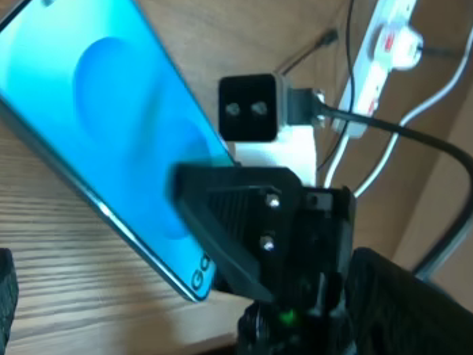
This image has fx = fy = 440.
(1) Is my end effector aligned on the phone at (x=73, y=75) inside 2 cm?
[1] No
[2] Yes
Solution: 1
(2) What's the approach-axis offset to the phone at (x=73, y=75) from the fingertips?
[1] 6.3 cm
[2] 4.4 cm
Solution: 1
